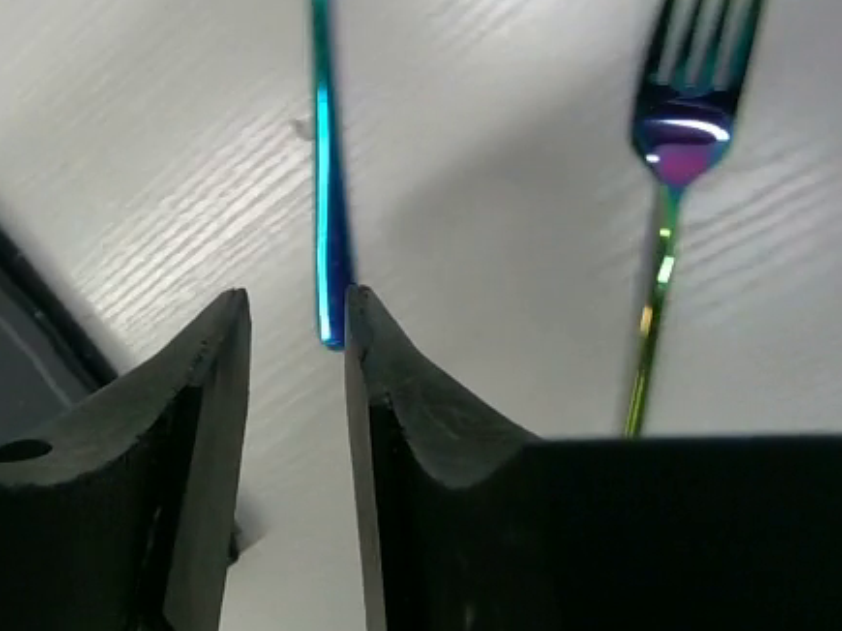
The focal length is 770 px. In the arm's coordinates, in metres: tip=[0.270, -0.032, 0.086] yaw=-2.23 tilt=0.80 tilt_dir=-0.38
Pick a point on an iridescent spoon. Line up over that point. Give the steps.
Iridescent spoon: pixel (333, 252)
Going straight down, the gripper lands at: (371, 247)
Gap right in the image ≈ -0.010 m
Gap up in the image ≈ -0.002 m
Image right, in the arm's axes = (cos(yaw), sin(yaw)) = (cos(-2.23), sin(-2.23)) = (-0.612, -0.790)
Image up, in the arm's axes = (-sin(yaw), cos(yaw)) = (0.790, -0.612)
Move = gap right × image right + gap up × image up = -0.010 × (-0.612, -0.790) + (-0.002) × (0.790, -0.612) = (0.005, 0.009) m
New position = tip + move = (0.270, -0.032) + (0.005, 0.009) = (0.275, -0.023) m
Distance to move = √(0.005² + 0.009²) = 0.010 m
Lined up before the move (within 0.02 m)? 0.010 < 0.02, so yes
